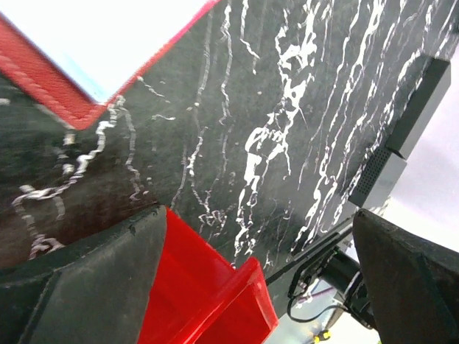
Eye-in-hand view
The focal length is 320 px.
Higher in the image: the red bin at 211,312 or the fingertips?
the fingertips
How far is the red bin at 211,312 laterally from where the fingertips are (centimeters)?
left by 2.1 cm
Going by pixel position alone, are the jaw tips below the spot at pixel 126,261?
no
